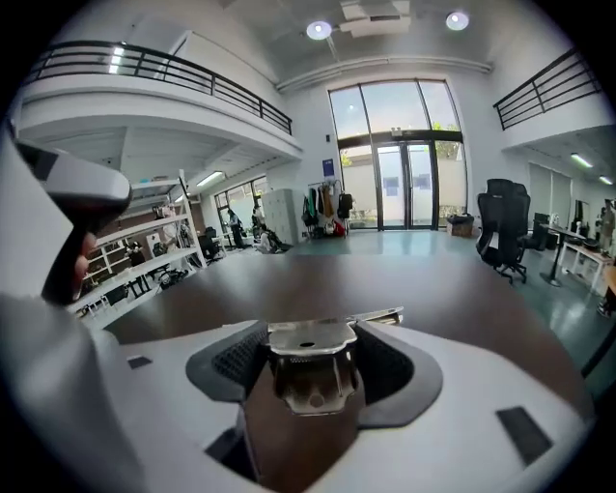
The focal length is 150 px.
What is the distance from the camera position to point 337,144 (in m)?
3.380

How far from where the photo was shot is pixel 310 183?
3.940 m

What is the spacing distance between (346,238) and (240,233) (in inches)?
145.17

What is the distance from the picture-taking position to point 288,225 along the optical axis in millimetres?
4183

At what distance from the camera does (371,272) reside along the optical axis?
0.430m

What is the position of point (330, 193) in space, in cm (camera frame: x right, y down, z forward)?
(58.2, -136.4, 360.0)

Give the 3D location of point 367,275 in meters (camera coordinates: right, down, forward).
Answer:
(0.182, 0.087, 0.419)

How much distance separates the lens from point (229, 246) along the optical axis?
5.565m

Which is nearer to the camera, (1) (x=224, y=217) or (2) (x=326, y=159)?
(2) (x=326, y=159)

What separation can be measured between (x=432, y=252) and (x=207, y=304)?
118.57 inches

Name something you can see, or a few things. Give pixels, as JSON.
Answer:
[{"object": "metal clip", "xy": [311, 364]}]

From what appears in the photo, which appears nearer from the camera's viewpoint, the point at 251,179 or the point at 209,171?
the point at 209,171

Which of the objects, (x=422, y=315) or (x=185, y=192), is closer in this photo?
(x=422, y=315)

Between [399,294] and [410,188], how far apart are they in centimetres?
419.0

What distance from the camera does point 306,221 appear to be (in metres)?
4.074

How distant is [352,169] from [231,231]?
4962 mm

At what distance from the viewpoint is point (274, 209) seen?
13.680ft

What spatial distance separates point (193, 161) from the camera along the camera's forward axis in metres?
2.653
